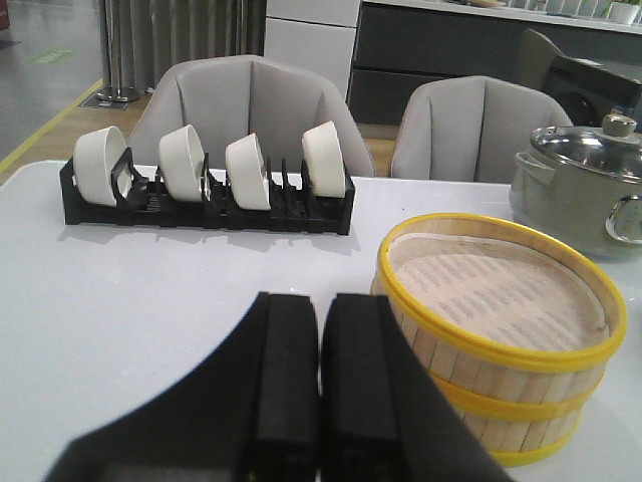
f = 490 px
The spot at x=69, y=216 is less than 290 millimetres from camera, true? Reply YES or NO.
NO
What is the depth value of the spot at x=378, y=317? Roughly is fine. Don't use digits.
One hundred one millimetres
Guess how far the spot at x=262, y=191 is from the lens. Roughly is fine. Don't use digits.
Six hundred ninety-nine millimetres
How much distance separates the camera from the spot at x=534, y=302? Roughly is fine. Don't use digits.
Four hundred seventy-five millimetres
